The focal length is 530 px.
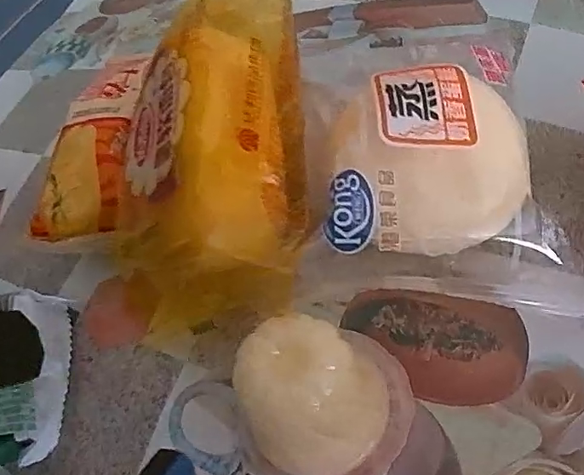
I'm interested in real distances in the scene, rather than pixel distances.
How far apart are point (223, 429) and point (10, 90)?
0.896 ft

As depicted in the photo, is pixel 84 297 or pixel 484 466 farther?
pixel 84 297

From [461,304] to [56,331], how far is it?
12.9cm

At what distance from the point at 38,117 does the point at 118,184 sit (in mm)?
144

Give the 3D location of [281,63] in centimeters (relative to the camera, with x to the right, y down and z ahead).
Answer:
(-0.4, -4.8, 13.9)

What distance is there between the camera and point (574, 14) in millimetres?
206

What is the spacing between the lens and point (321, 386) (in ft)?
0.34

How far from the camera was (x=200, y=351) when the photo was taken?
6.12 inches

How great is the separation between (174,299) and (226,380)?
0.094 feet

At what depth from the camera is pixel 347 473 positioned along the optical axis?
12.3cm

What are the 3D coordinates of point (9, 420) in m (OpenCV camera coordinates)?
(-0.086, 0.049, 0.133)

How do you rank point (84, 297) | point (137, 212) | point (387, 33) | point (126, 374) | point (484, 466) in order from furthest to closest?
point (387, 33)
point (84, 297)
point (126, 374)
point (137, 212)
point (484, 466)

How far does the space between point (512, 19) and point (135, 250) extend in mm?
189

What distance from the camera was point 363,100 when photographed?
13.4 centimetres

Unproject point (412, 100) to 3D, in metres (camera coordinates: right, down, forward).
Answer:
(0.030, -0.037, 0.132)

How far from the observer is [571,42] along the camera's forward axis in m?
0.19

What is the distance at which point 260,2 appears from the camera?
0.453ft

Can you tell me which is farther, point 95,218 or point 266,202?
point 95,218

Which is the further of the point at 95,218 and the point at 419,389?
the point at 95,218

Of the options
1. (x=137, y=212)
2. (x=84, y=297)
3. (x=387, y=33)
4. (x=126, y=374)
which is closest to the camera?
(x=137, y=212)

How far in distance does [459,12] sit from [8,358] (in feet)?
0.73

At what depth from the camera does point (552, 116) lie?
0.17 metres

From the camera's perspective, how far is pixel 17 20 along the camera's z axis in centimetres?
37.7
